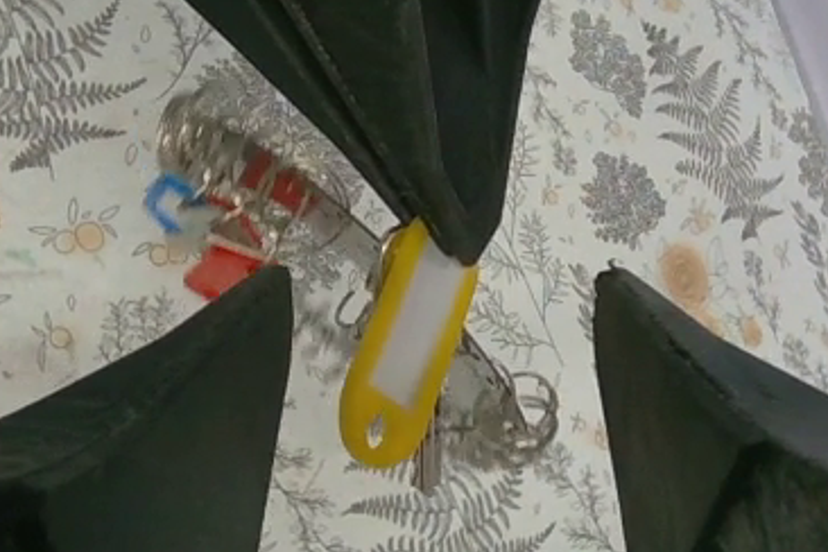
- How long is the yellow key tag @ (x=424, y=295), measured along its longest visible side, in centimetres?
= 3.9
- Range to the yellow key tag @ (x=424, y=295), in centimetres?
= 15.9
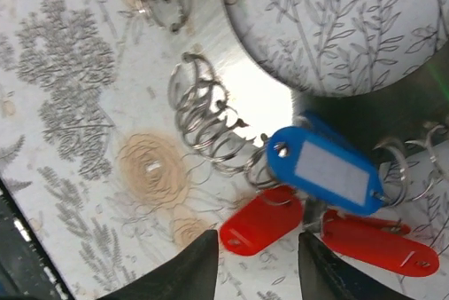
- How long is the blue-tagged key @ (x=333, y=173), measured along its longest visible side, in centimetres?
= 4.7
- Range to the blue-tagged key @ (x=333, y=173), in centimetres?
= 12.2
